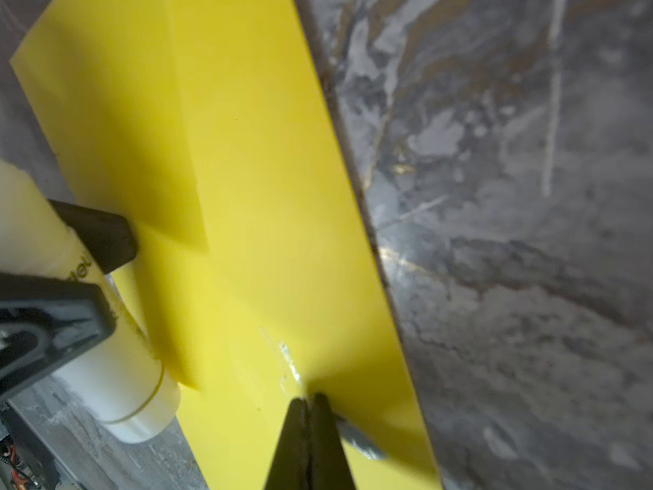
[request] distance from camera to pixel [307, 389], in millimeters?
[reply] 97mm
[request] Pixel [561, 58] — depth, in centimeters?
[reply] 4.6cm
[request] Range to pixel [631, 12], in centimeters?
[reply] 4.1cm
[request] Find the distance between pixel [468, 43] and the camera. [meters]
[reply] 0.050m
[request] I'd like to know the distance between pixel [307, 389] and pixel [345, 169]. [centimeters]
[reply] 5.8cm
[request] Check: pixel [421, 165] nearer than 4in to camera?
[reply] yes
